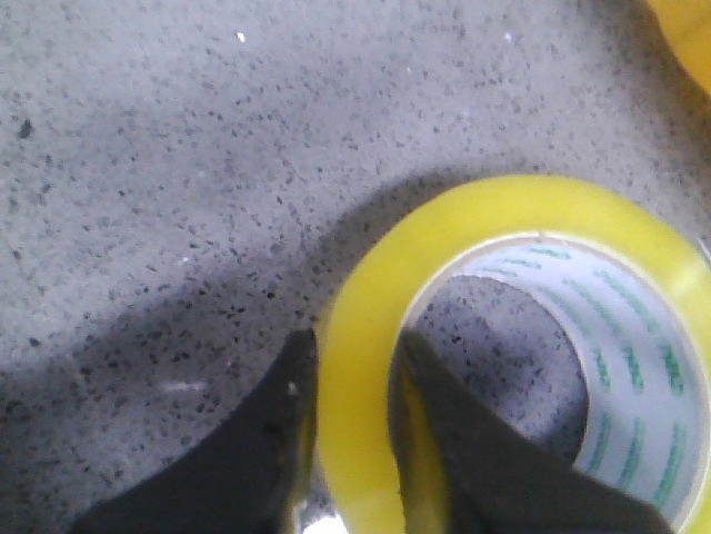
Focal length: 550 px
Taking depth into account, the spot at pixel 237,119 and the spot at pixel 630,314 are 12.5 centimeters apart.
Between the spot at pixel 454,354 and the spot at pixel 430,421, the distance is 9.3 centimeters.
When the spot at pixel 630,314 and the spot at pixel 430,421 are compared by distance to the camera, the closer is the spot at pixel 430,421.
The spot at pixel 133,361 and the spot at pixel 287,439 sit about 9.2 centimeters from each other.
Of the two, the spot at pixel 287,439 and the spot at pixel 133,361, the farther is the spot at pixel 133,361.
